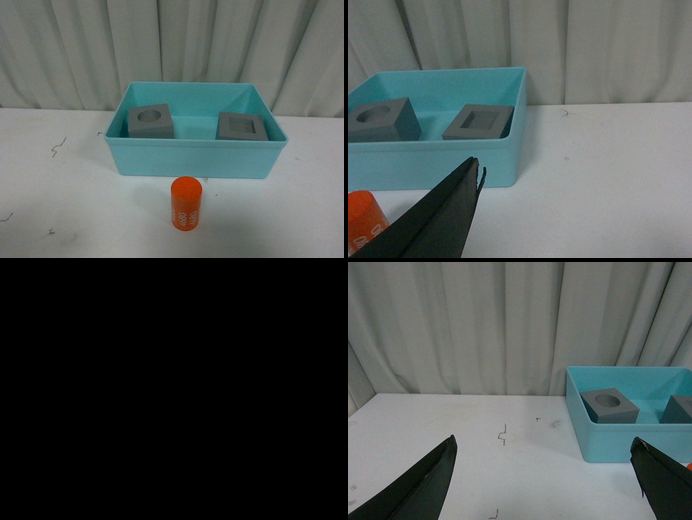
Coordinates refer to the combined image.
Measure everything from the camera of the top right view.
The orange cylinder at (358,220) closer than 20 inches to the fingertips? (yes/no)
Yes
